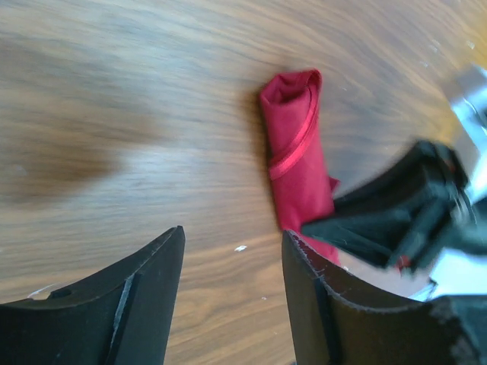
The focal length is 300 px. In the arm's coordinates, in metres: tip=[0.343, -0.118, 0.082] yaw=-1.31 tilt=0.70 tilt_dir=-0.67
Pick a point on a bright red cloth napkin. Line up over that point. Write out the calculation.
Bright red cloth napkin: pixel (301, 182)
Where the gripper would land: (176, 183)
Error right in the image ≈ 0.094 m
Error up in the image ≈ -0.014 m
Image right, in the arm's axes = (cos(yaw), sin(yaw)) = (cos(-1.31), sin(-1.31)) = (0.258, -0.966)
Image up, in the arm's axes = (-sin(yaw), cos(yaw)) = (0.966, 0.258)
Move = error right × image right + error up × image up = 0.094 × (0.258, -0.966) + (-0.014) × (0.966, 0.258) = (0.011, -0.094) m
Target = tip + move = (0.343, -0.118) + (0.011, -0.094) = (0.354, -0.212) m
Length of the move = √(0.011² + (-0.094)²) = 0.095 m
Lined up before the move (within 0.02 m)? 0.095 ≥ 0.02, so no
